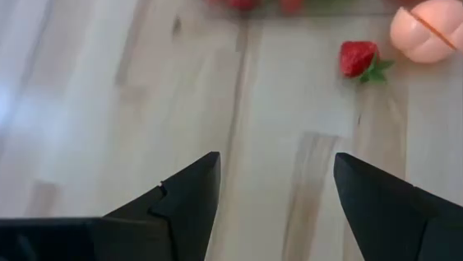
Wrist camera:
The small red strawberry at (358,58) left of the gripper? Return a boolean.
false

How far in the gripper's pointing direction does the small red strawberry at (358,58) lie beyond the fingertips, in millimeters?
It's 116 mm.

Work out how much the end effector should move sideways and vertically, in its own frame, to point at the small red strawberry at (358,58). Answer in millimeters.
You'd move 72 mm to the right and 28 mm up.

